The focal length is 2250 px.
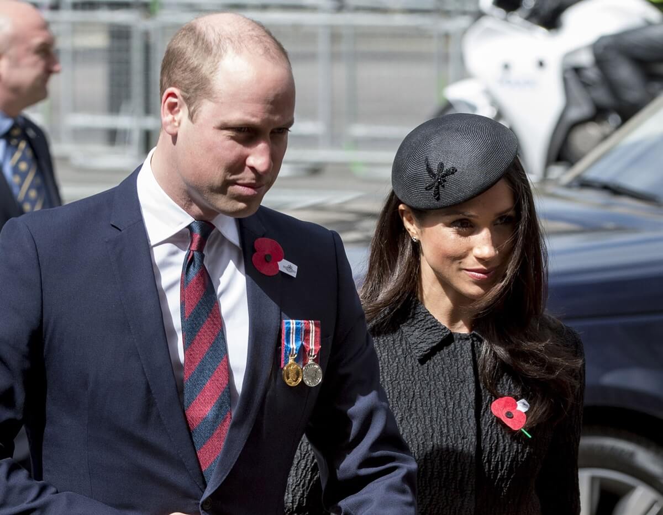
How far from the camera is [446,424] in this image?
5641 mm

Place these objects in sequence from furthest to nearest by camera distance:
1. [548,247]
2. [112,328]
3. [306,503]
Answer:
[548,247]
[306,503]
[112,328]

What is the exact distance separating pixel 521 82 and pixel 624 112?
1.36 meters

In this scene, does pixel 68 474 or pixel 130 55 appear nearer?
pixel 68 474

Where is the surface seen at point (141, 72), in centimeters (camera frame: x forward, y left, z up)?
(2070, 175, 170)

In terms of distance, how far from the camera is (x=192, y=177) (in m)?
4.15

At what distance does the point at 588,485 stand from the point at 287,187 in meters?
13.3

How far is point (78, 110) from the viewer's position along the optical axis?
73.9 feet

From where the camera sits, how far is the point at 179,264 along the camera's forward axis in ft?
14.2

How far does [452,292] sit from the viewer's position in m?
5.93

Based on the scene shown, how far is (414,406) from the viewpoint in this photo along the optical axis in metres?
5.69

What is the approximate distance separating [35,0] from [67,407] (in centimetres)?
1754

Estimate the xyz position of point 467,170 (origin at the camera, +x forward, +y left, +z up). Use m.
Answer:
(5.52, -0.33, 0.21)

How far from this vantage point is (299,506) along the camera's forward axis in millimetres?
5574

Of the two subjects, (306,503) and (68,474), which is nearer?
(68,474)

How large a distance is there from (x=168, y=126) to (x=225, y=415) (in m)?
0.55

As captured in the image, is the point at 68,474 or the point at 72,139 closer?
the point at 68,474

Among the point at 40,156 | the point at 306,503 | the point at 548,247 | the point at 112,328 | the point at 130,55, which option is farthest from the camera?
the point at 130,55

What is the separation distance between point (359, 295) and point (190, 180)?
1970 millimetres

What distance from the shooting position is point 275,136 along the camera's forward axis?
4187 mm

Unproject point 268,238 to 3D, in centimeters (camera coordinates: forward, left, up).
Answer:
(454, 13, 4)

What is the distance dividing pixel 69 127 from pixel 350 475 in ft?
60.3

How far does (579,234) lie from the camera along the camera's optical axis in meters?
8.53
